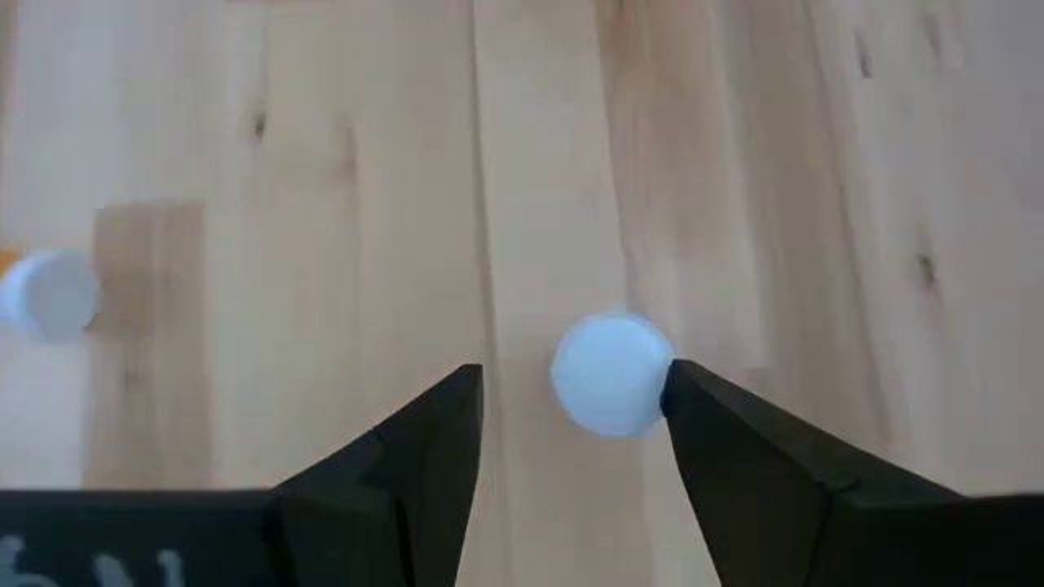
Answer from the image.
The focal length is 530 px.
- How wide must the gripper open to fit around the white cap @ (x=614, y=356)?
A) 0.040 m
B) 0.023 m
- B
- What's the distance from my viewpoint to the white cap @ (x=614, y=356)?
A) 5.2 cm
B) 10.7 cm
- B
